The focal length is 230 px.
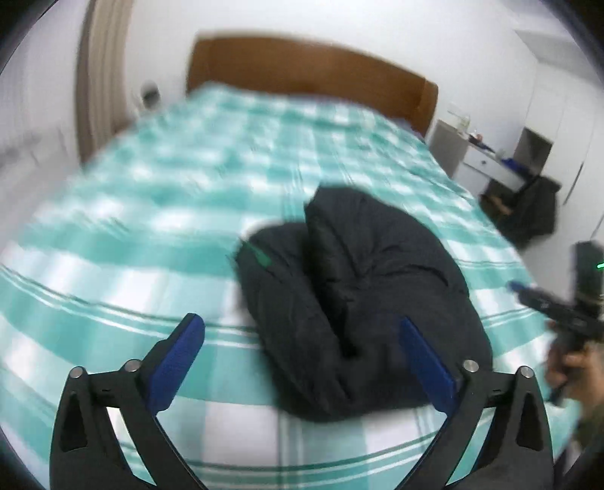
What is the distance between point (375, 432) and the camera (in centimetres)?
15.2

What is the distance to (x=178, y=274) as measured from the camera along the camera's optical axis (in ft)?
0.818

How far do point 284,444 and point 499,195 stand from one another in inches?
101.40

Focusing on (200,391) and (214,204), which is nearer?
(200,391)

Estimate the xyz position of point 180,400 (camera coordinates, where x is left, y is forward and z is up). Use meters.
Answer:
(0.103, 0.152, -0.129)

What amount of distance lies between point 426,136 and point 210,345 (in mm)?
2064

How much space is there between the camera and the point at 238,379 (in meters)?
0.178

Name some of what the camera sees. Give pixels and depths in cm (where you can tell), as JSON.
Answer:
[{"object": "white bedside cabinet", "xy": [487, 166], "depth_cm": 137.6}, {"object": "brown headboard", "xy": [310, 72], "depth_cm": 127.2}, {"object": "green-and-white checked bed", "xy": [151, 211], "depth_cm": 32.3}, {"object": "dark chair", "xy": [529, 211]}, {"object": "black puffer jacket", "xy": [362, 287]}]

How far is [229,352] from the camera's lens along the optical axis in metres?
0.195

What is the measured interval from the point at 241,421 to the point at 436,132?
2334mm

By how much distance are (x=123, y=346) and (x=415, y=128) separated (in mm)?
2062

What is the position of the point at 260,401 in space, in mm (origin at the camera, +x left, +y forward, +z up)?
(34, 167, -127)

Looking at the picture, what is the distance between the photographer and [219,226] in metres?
0.327

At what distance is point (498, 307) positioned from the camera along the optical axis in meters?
0.268

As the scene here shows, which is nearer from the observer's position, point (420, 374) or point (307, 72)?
point (420, 374)

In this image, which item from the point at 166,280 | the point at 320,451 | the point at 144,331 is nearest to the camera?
the point at 320,451

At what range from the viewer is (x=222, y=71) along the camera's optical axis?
1.203 metres

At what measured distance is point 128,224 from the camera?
28.8 centimetres
